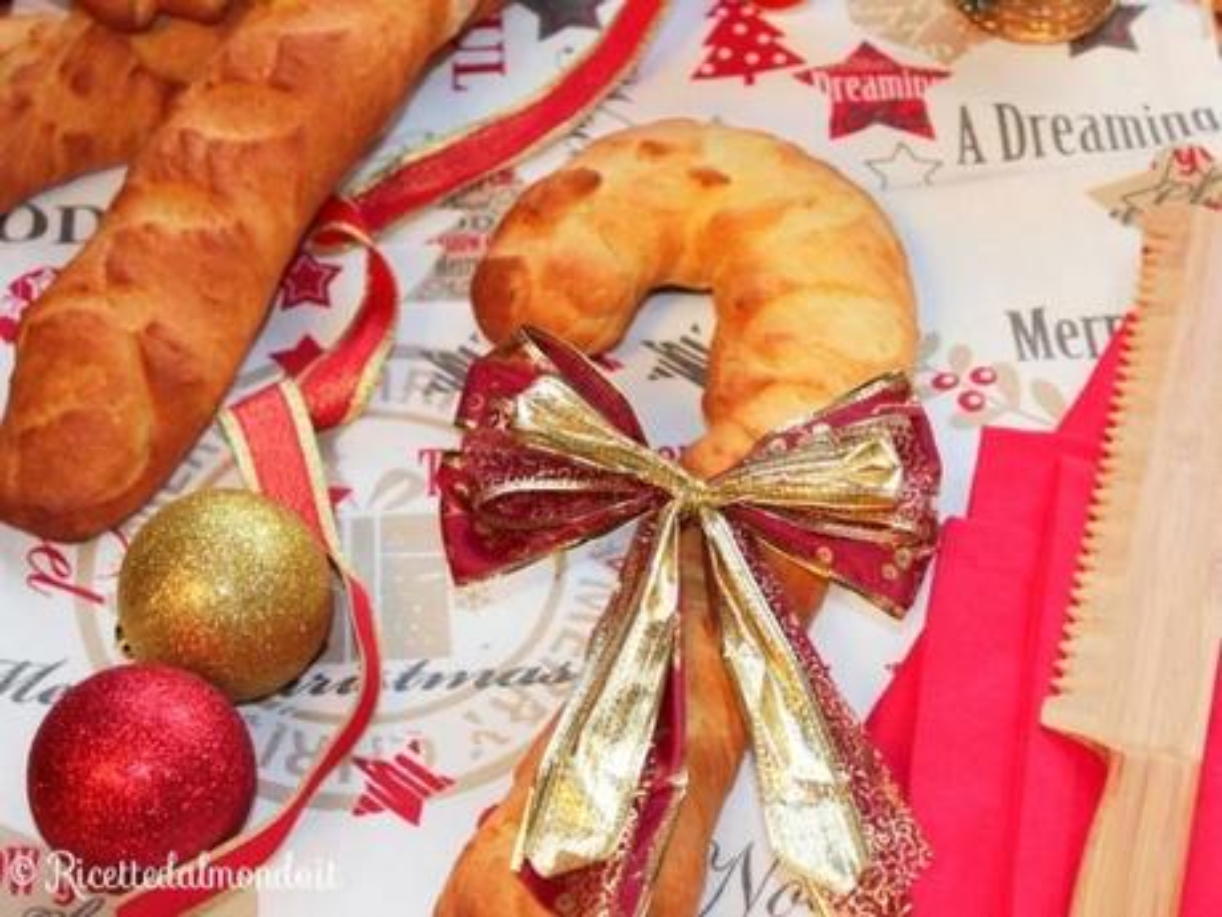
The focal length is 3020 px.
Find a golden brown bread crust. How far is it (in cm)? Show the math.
Pixel: (761, 378)
Edge pixels: (543, 915), (739, 134)
Size in pixels = sqrt((739 - 543)^2 + (915 - 134)^2) = 805 px
Real size: about 24.1 cm
Distance = focal length * real size / size in pixels = 3020 * 24.1 / 805 = 90.4 cm
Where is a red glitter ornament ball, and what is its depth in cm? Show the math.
Pixel: (139, 769)
Edge pixels: (27, 790), (251, 745)
Size in pixels = sqrt((251 - 27)^2 + (790 - 745)^2) = 228 px
Real size: about 5.9 cm
Distance = focal length * real size / size in pixels = 3020 * 5.9 / 228 = 78.1 cm
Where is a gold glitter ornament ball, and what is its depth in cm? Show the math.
Pixel: (227, 591)
Edge pixels: (128, 554), (328, 631)
Size in pixels = sqrt((328 - 128)^2 + (631 - 554)^2) = 214 px
Real size: about 5.8 cm
Distance = focal length * real size / size in pixels = 3020 * 5.8 / 214 = 81.9 cm
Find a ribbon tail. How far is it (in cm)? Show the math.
Pixel: (785, 729)
Edge pixels: (713, 511), (840, 897)
Size in pixels = sqrt((840 - 713)^2 + (897 - 511)^2) = 406 px
Real size: about 10.7 cm
Distance = focal length * real size / size in pixels = 3020 * 10.7 / 406 = 79.6 cm
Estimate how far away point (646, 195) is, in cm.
91.3
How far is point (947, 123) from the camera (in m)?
0.994
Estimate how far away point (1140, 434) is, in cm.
87.3
